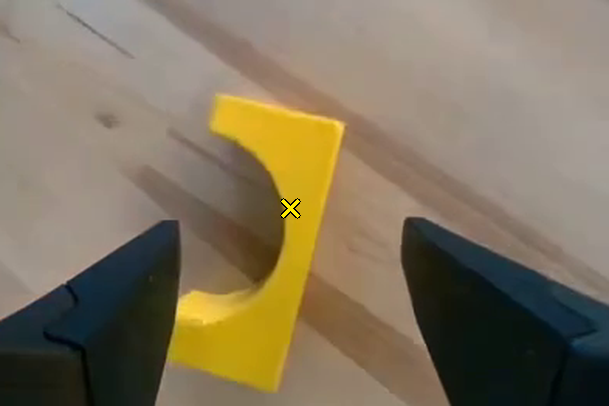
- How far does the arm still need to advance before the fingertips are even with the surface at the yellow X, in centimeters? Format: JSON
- {"estimate_cm": 0.5}
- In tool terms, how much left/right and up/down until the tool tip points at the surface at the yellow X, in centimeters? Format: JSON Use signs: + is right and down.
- {"right_cm": -0.2, "down_cm": -0.5}
